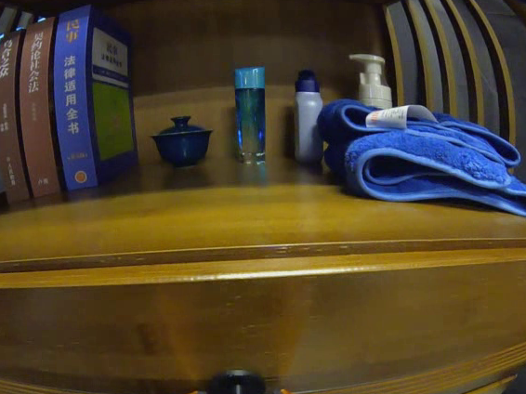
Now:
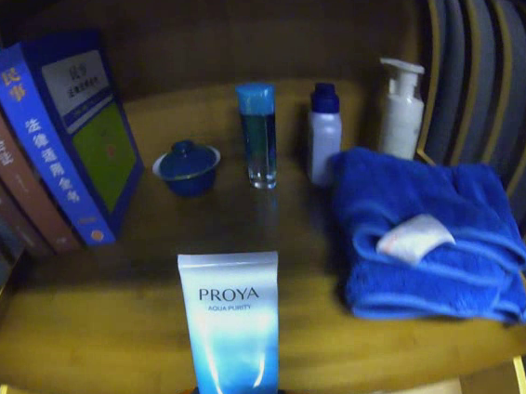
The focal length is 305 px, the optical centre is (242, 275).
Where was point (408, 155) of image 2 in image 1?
hidden
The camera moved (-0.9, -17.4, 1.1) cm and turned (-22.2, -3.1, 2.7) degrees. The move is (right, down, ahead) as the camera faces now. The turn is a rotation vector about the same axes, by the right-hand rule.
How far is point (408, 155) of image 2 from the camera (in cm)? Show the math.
Match in image 1: hidden, so can't triangulate
Depth by eye ≈ 27.3 cm
